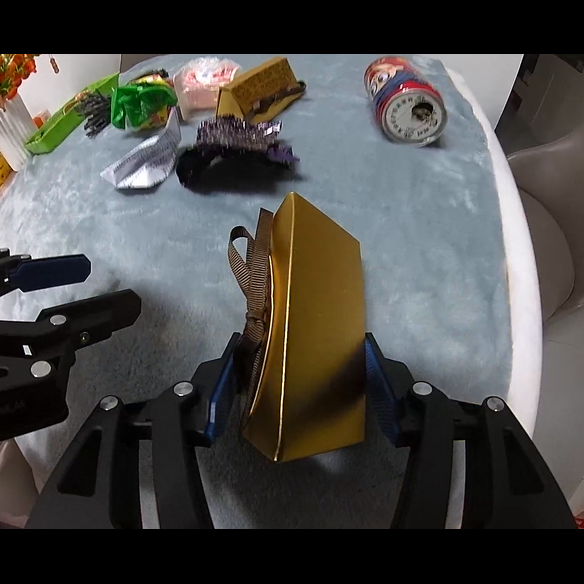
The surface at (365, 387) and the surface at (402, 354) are 3.2 cm apart.
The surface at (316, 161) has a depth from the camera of 18.1 cm.
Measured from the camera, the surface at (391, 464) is 10.0 cm away.
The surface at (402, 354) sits 12.2 cm from the camera.
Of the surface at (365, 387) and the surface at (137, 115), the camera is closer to the surface at (365, 387).
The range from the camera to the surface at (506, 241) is 14.9 cm.
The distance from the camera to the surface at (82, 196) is 19.9 cm.
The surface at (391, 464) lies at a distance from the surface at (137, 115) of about 35.9 cm.
